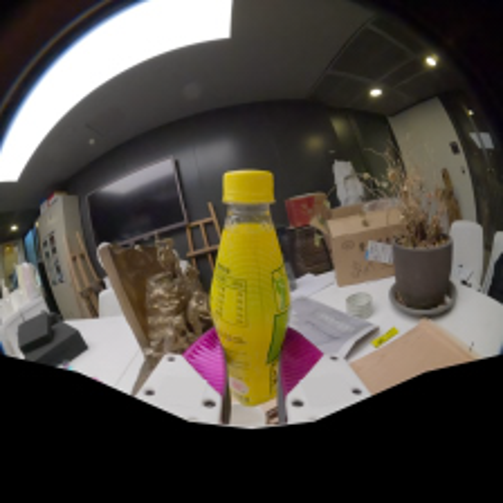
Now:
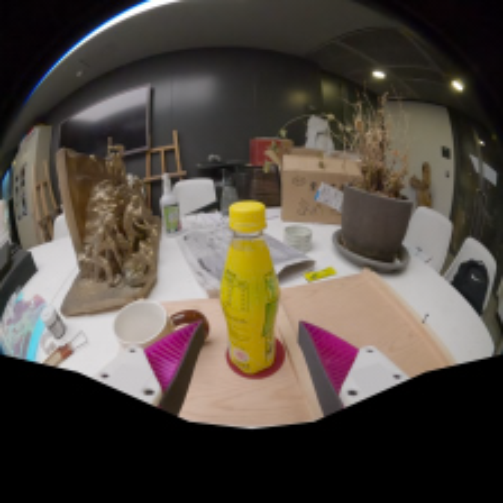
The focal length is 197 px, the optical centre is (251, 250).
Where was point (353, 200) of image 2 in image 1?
[404, 260]
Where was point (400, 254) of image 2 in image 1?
[449, 291]
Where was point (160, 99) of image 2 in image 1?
[187, 170]
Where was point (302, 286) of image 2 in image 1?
[371, 353]
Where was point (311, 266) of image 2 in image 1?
[376, 332]
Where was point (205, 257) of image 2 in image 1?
hidden
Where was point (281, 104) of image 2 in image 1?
[303, 156]
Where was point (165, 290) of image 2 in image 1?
hidden
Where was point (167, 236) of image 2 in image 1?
hidden
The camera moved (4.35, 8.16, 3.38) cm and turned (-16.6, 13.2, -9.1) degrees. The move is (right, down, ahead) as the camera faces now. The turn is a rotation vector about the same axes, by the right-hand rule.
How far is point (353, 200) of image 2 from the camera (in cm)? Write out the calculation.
Match in image 1: (404, 260)
Lens distortion: too large to triangulate
Depth by eye: about 45.4 cm
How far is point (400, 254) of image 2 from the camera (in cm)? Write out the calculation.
Match in image 1: (449, 291)
Lens distortion: too large to triangulate
Depth by eye: about 49.4 cm
